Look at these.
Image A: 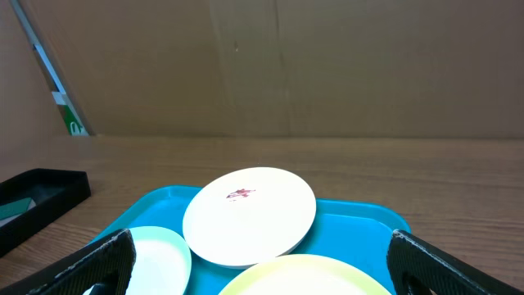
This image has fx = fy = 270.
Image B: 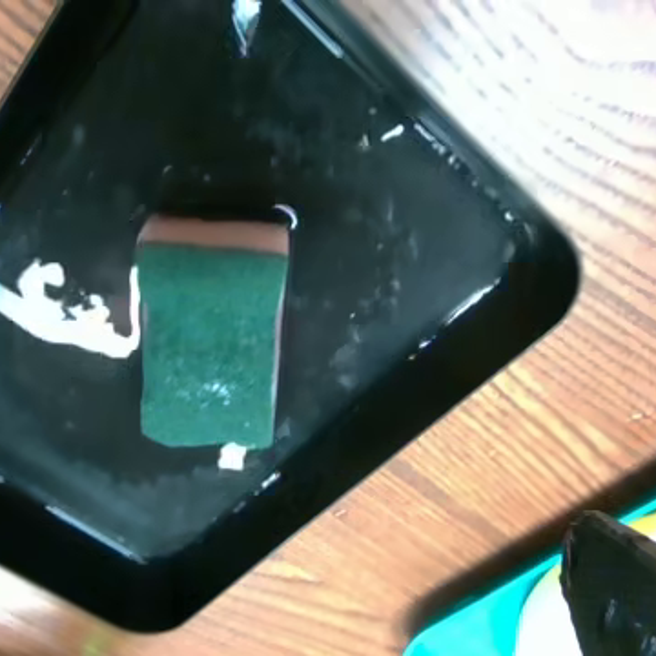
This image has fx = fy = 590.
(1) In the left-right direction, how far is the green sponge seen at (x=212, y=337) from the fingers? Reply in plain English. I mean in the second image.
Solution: It comes to 24 mm to the left.
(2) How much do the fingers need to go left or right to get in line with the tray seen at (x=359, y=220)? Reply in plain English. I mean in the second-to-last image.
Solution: I'd say 135 mm to the right.
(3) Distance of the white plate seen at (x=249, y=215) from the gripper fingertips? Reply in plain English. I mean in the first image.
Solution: About 309 mm from the white plate seen at (x=249, y=215).
